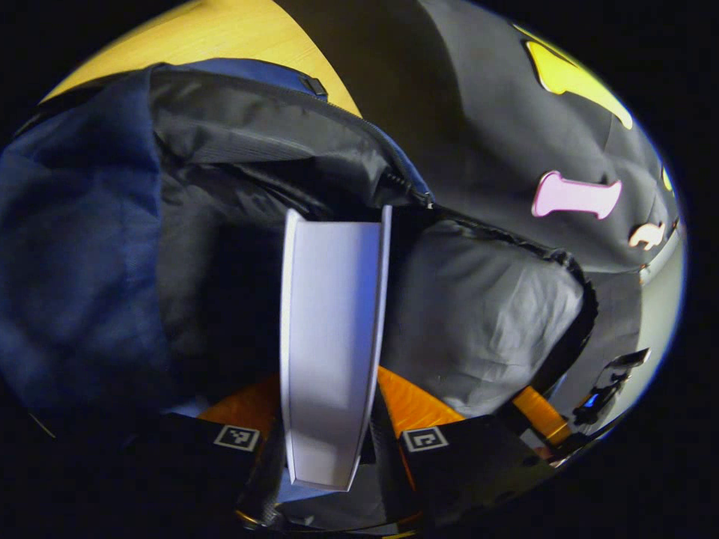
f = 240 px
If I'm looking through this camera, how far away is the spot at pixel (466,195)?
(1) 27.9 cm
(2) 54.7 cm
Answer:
2
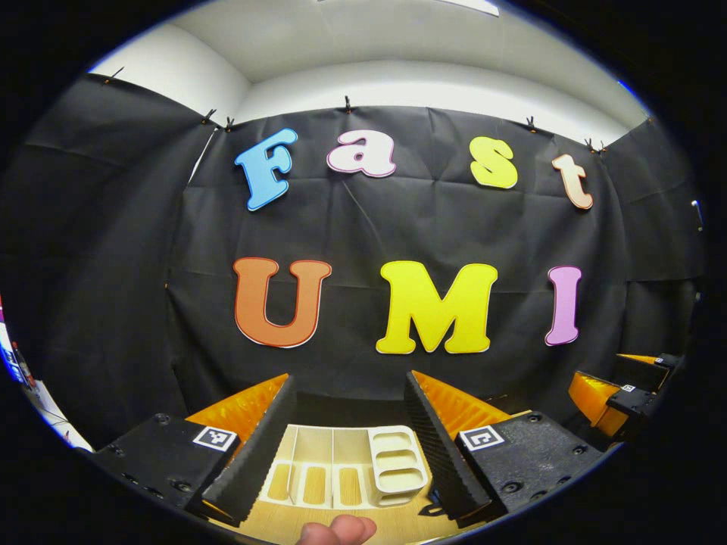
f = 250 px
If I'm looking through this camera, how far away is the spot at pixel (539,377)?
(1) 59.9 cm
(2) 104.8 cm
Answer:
1
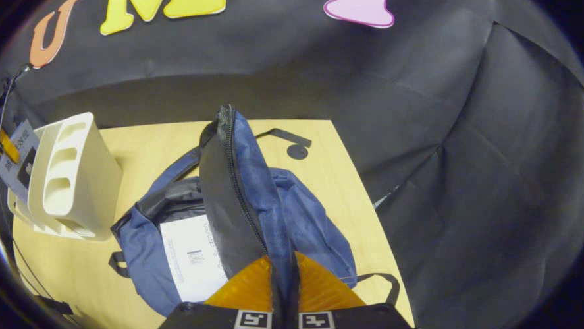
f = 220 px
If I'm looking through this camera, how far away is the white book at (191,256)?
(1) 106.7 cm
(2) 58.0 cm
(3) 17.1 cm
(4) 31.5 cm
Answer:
4
